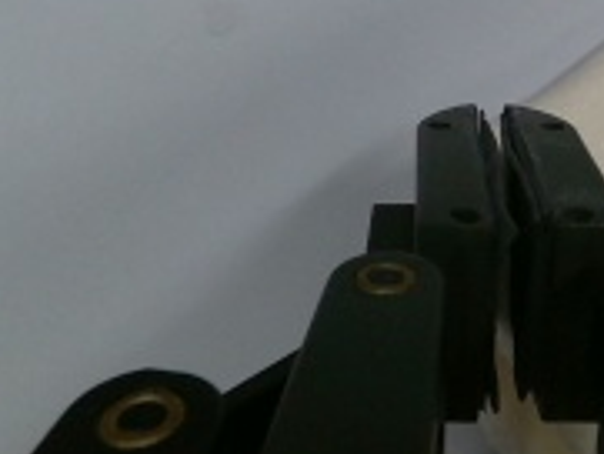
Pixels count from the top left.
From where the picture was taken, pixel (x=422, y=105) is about 5.0 inches away.
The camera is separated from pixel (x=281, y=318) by 4.6 inches.
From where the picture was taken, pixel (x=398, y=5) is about 5.2 inches away.
